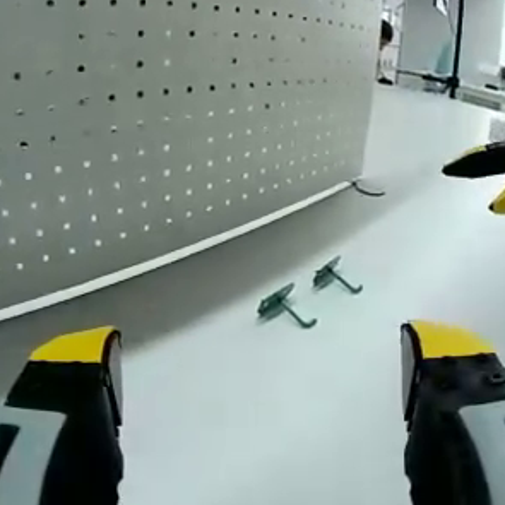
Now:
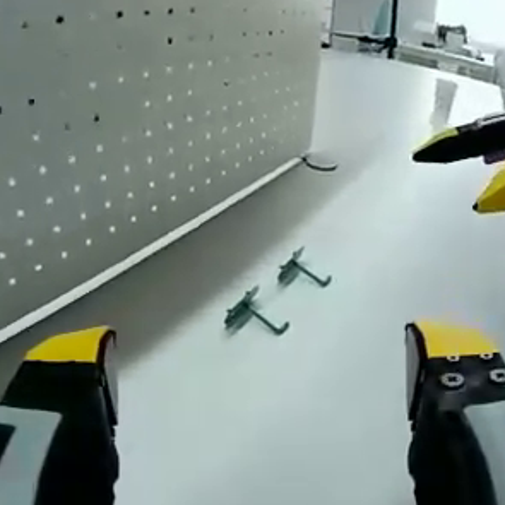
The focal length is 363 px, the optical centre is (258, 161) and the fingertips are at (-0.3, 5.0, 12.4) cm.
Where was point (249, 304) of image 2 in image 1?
[282, 299]
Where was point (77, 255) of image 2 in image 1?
[111, 245]
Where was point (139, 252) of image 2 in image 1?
[180, 250]
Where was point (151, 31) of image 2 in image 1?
[218, 51]
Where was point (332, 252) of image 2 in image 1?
[367, 264]
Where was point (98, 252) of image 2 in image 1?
[133, 245]
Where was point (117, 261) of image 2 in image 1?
[156, 255]
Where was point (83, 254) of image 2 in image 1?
[116, 245]
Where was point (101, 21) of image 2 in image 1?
[174, 38]
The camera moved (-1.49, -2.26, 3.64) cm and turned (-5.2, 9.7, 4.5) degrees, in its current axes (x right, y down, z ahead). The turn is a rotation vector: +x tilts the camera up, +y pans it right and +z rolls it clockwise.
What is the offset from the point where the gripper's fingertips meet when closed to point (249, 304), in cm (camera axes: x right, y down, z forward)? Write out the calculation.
In image 1: (282, 299)
Lens distortion: small
Corrected for the turn = (282, 299) rotated by (5.2, -9.7, -4.5) degrees = (230, 263)
Disparity in y = 263 - 304 = -41 px
Pixels from centre = 263 - 161 = 102 px
Depth = (focal length * move down - pixels from centre * move ahead) / disparity = (363 * (-2.26) - 102 * 3.64) / (-41) = (-820.38 - 371.28) / (-41) = -1191.66 / (-41) = 29.1 cm
Right of the camera: about -0.7 cm
Down from the camera: about 12.0 cm
From the fingertips = (right, down, depth) - fingertips = (-0.7, 12.0, 29.1) - (-0.3, 5.0, 12.4) = (-0.4, 7.0, 16.7) cm
Between the fingers? no
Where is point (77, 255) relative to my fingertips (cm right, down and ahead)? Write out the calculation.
In image 1: (111, 245)
Lens distortion: too large to triangulate
Depth: about 27.4 cm
Right of the camera: about -15.3 cm
Down from the camera: about 8.0 cm
From the fingertips = (right, down, depth) - fingertips = (-15.3, 8.0, 27.4) - (-0.3, 5.0, 12.4) = (-15.0, 3.0, 15.0) cm
Between the fingers? no
